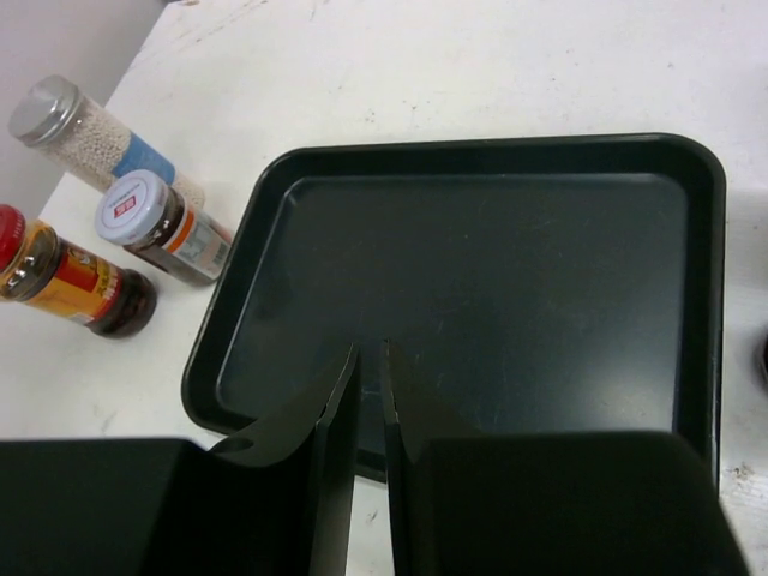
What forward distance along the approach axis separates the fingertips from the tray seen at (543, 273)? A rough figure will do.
Close to 127 mm.
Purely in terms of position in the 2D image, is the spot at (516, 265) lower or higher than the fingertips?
In the 2D image, the spot at (516, 265) appears higher than the fingertips.
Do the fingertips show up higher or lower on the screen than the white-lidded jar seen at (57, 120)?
In the image, the fingertips appear lower than the white-lidded jar seen at (57, 120).
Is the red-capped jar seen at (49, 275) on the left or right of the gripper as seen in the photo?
Easy: left.
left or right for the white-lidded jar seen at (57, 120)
It's left for the white-lidded jar seen at (57, 120).
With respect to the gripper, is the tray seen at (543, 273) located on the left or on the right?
Going by the photo, right.
